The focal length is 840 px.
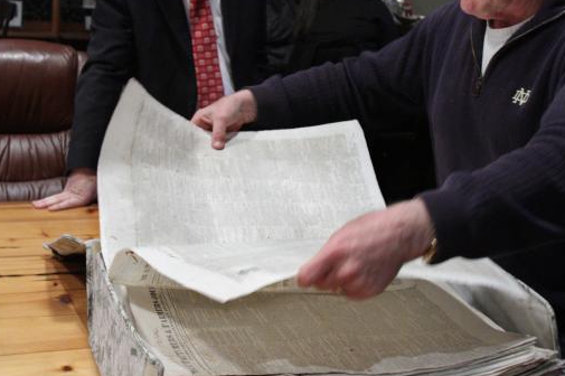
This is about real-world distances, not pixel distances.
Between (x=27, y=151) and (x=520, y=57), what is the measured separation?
195 cm

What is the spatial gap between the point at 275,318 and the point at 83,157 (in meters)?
0.83

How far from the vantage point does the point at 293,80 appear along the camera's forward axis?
1.43m

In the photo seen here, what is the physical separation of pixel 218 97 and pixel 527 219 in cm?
147

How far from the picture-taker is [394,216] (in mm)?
765

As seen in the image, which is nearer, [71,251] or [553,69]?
[553,69]

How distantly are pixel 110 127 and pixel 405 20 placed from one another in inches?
208

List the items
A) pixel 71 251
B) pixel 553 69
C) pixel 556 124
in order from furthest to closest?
pixel 71 251
pixel 553 69
pixel 556 124

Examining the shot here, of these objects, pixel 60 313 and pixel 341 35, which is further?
pixel 341 35

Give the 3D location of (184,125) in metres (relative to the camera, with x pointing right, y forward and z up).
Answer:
(-0.14, 1.19, 0.09)

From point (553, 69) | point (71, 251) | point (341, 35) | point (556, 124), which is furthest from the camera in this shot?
point (341, 35)

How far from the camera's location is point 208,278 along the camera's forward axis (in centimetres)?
80

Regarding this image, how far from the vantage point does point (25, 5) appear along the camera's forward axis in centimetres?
777

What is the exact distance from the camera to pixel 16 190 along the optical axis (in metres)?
2.68

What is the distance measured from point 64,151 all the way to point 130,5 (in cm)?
89

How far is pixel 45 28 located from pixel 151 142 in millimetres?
7135

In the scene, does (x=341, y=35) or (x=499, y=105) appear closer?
(x=499, y=105)

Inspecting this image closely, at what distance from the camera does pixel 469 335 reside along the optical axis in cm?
95

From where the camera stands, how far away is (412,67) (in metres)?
1.44

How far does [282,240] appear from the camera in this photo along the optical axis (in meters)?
1.06

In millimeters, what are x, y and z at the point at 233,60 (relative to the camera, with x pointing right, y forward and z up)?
(-133, 2260, 344)

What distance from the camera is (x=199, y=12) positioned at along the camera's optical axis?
2.20 meters

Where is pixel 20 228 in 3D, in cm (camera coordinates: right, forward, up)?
(-46, 148, -7)
